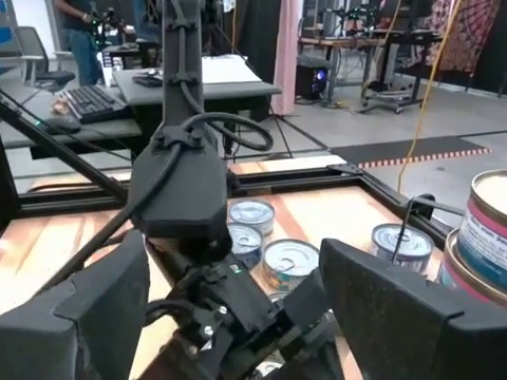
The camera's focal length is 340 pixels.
Would rotating the camera to the right push the gold-lidded tin located at [499, 238] further from the centre of view?
Answer: no
To turn away from the gold-lidded tin located at [499, 238], should the wrist camera pan right or left?
Answer: left
